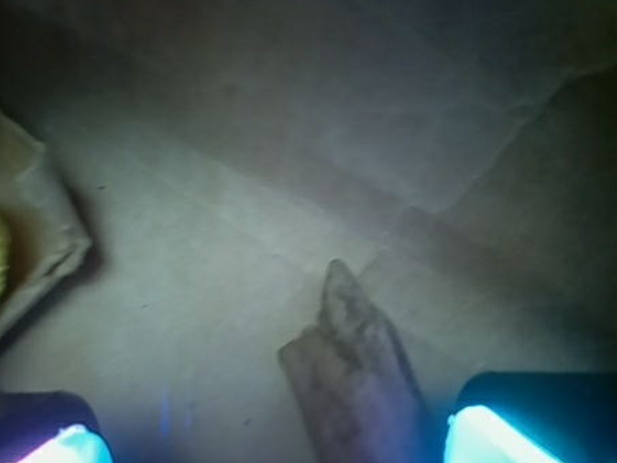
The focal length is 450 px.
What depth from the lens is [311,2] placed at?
70mm

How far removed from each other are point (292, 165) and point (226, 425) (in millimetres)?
53

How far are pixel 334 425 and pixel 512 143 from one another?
0.054 m

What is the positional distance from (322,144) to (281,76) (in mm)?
14

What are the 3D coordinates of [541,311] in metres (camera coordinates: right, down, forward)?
(0.043, 0.015, 0.086)

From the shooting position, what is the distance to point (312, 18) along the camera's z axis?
0.238ft

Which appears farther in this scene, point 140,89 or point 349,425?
point 140,89

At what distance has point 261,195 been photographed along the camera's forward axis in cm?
9.4

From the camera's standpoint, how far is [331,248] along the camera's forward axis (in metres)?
0.092

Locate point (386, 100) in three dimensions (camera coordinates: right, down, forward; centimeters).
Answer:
(1.3, -2.2, 7.7)

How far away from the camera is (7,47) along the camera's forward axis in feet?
0.328

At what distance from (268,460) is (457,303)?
1.87 inches

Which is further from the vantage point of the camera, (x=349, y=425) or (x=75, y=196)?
(x=75, y=196)

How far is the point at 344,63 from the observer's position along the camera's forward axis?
0.076 meters

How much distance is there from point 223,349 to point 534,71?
70 millimetres

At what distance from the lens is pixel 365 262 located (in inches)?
3.60

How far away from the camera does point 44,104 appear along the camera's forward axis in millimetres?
99

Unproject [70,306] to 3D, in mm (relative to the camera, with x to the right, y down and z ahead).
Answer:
(-50, 16, 90)

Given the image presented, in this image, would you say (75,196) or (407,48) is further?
(75,196)

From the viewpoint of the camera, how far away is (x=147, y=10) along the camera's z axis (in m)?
0.084

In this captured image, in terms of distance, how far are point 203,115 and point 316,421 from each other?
0.064m
